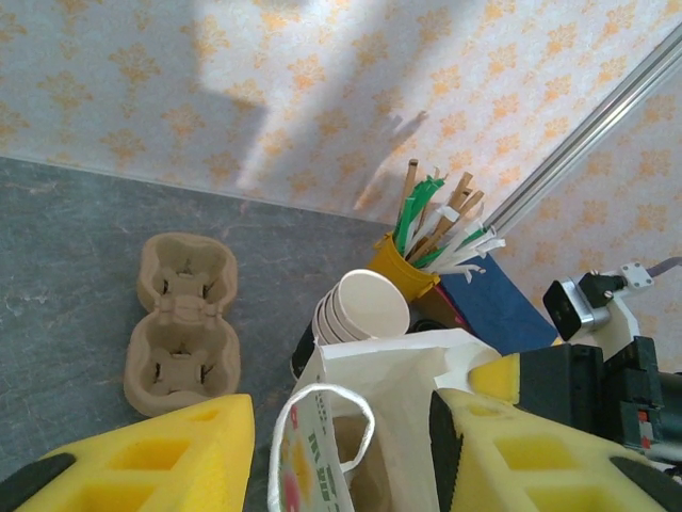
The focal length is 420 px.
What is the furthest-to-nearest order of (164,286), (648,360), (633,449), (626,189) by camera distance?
(626,189)
(164,286)
(648,360)
(633,449)

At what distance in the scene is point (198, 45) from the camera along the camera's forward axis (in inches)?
20.71

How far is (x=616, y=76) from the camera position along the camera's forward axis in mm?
737

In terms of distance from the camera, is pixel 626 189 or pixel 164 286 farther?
pixel 626 189

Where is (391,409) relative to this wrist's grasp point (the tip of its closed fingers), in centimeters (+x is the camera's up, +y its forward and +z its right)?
(-7.9, 22.0, 4.1)

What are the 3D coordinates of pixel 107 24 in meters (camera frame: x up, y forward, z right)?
(0.270, 0.482, -0.266)

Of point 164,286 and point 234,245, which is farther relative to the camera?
point 234,245

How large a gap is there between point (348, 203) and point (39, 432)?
1.943ft

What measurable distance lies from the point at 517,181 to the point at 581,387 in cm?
72.1

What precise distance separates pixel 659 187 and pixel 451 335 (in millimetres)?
643

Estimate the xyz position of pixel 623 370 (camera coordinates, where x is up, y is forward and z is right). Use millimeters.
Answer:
(-69, 252, 175)

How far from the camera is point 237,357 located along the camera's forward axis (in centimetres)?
43.2

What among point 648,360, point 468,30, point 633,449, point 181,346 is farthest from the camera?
point 468,30

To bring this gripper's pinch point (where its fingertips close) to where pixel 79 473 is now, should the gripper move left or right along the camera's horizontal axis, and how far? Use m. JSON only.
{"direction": "left", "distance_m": 0.039}

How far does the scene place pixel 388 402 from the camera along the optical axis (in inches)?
12.42

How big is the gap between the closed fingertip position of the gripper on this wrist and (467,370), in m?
0.230

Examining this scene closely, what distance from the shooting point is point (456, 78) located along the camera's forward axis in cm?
66.2

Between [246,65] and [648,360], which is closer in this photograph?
[648,360]

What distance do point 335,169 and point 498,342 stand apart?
396 mm

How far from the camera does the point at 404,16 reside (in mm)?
564

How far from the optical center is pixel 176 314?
0.433 m

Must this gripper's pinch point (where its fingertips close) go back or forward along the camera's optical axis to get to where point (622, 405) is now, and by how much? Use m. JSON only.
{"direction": "forward", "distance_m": 0.149}

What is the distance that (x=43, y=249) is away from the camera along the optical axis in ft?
1.592

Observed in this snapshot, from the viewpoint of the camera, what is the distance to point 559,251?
851 millimetres

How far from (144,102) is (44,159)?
0.166 m

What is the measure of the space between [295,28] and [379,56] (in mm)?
130

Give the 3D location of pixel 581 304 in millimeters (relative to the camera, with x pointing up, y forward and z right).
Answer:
(-35, 305, 180)
